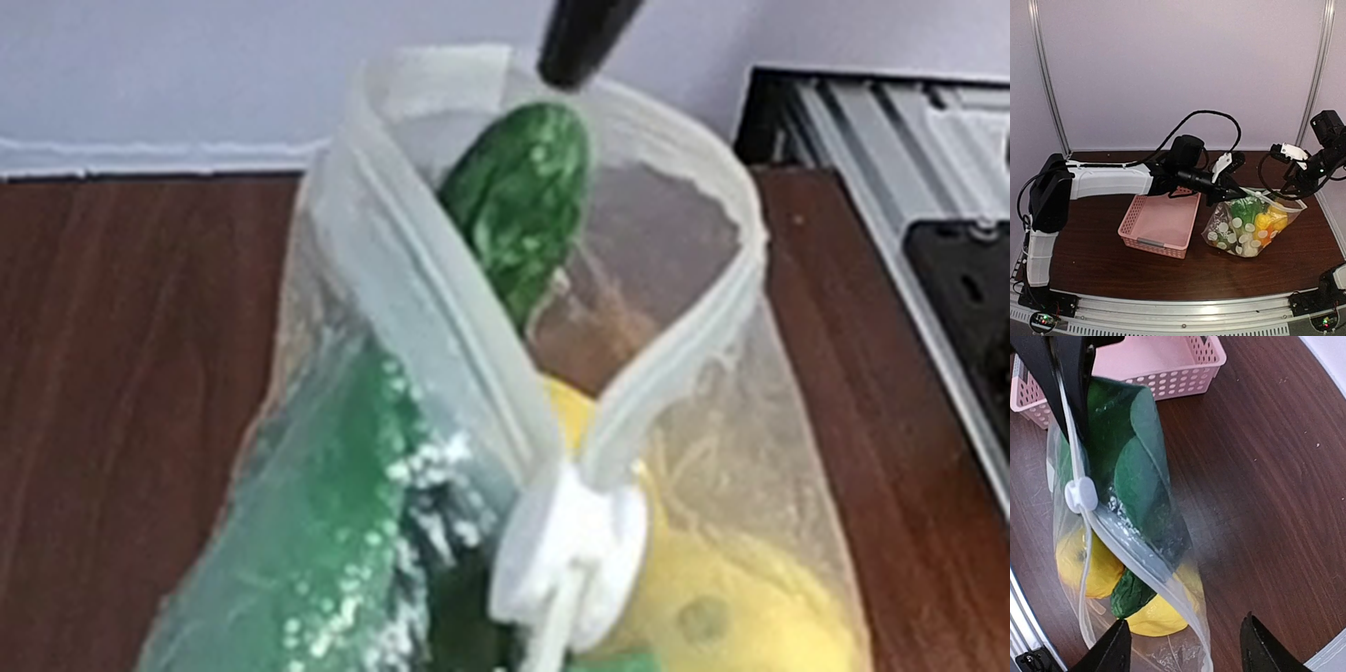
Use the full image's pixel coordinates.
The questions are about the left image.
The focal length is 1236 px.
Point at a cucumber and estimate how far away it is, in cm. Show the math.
Location: (512, 200)
Opposite edges: (456, 165), (576, 236)
Size in pixels = sqrt((576 - 456)**2 + (236 - 165)**2) = 139 px
Physical size ~ 1.6 cm
Distance = focal length * physical size / size in pixels = 1236 * 1.6 / 139 = 14.2 cm
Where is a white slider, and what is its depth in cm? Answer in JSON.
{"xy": [577, 556], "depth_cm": 10.3}
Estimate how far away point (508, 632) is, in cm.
11.0
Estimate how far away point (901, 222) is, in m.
0.515
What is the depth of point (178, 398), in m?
0.409
